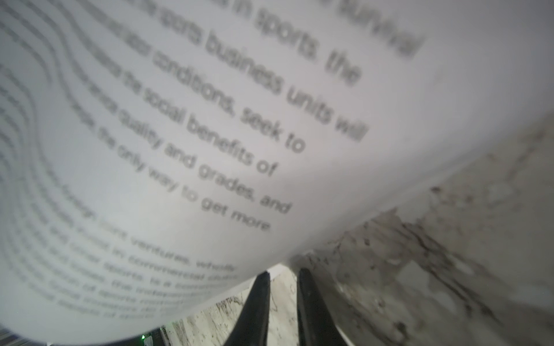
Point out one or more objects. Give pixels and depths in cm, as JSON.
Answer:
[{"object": "sheet", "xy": [179, 120], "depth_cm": 4.6}]

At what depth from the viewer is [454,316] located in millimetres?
60

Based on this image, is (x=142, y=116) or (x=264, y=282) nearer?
(x=142, y=116)

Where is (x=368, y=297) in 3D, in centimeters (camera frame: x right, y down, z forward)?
(3.6, 4.7, 7.8)

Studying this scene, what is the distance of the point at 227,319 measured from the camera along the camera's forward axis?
15.3cm

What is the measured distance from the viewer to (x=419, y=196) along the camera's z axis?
0.209 ft

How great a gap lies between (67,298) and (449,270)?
0.121 m

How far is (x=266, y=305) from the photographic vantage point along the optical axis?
8.2 centimetres

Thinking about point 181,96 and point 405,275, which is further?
point 405,275

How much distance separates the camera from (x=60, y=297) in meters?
0.062

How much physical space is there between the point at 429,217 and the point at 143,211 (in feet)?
0.279

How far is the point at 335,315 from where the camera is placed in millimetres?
89

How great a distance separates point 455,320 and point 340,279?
38mm

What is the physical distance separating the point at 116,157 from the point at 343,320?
0.334 ft

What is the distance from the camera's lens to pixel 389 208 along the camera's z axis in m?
0.070

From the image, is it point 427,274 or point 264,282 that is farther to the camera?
point 264,282

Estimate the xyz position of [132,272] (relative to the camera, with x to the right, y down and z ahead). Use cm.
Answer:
(-4.5, 2.9, 6.0)

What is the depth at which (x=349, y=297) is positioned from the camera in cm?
8.3
